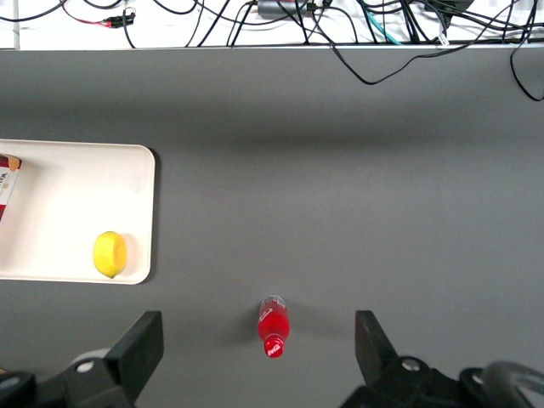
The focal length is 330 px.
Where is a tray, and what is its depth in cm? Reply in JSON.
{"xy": [78, 191], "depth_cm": 63.4}
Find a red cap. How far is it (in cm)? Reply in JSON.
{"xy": [274, 342], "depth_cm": 44.8}
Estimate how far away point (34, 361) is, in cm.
62.5
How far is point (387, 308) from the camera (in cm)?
64.3
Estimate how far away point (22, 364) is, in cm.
62.4
